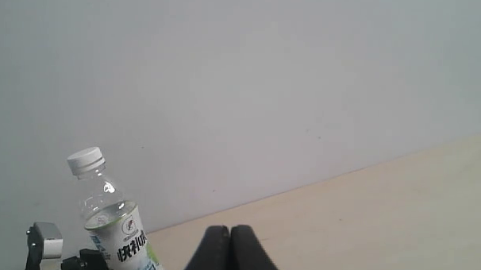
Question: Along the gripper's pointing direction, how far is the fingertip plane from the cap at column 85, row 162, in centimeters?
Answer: About 31 cm along the axis.

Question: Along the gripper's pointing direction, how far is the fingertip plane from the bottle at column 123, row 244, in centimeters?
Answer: About 30 cm along the axis.

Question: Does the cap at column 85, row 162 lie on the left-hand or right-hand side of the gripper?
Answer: left

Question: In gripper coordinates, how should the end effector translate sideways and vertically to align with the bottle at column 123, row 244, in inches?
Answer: It's 5 in to the left and 8 in down.

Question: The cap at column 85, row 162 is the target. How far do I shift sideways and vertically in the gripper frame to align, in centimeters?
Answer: The alignment correction needed for the cap at column 85, row 162 in the tool frame is 16 cm to the left and 10 cm down.

